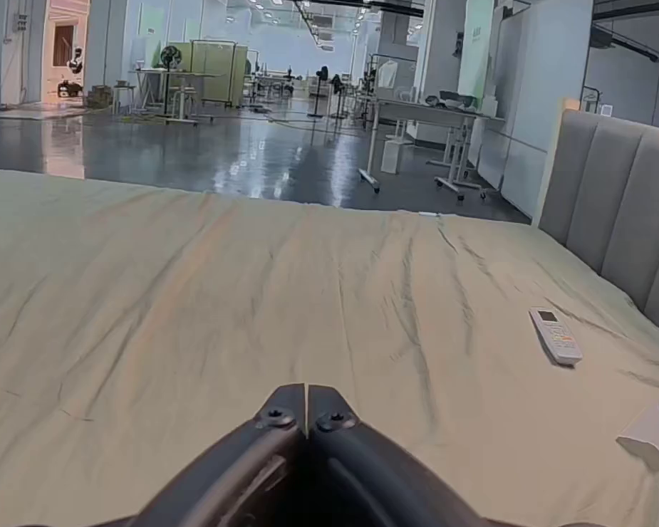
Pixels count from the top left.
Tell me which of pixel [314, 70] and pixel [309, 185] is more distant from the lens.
Pixel [314, 70]
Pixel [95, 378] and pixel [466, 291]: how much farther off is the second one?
Roughly 31.2 cm
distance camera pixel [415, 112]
Roughly 301.3 cm
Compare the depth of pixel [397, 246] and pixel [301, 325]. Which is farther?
Pixel [397, 246]
